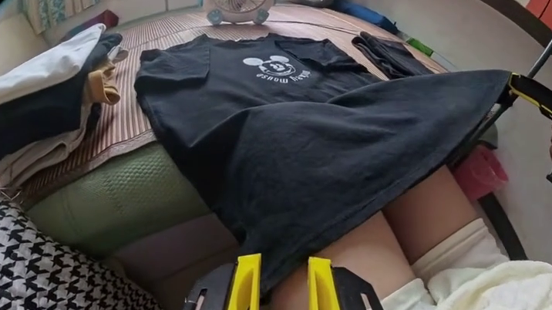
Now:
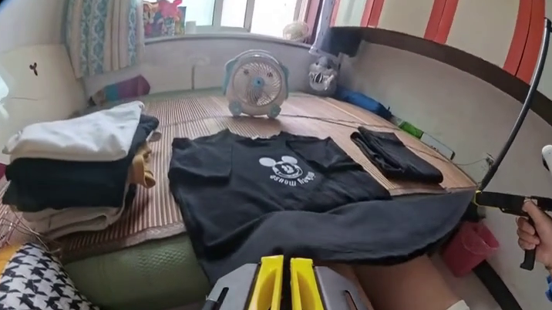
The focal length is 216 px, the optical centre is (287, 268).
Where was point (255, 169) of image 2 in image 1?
[238, 69]
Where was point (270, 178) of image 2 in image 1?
[256, 76]
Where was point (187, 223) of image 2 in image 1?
[156, 130]
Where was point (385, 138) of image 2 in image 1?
[392, 46]
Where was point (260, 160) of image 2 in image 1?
[245, 60]
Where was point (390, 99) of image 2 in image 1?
[397, 14]
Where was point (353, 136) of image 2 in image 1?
[355, 40]
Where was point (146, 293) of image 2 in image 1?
[117, 219]
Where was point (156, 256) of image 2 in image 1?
[123, 174]
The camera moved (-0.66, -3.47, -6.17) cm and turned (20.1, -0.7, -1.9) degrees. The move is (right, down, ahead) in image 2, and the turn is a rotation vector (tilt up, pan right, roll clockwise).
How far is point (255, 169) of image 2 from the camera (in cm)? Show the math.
Match in image 1: (238, 69)
Lens distortion: too large to triangulate
Estimated depth: about 56.7 cm
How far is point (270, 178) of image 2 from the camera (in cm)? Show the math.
Match in image 1: (256, 76)
Lens distortion: too large to triangulate
Estimated depth: about 55.5 cm
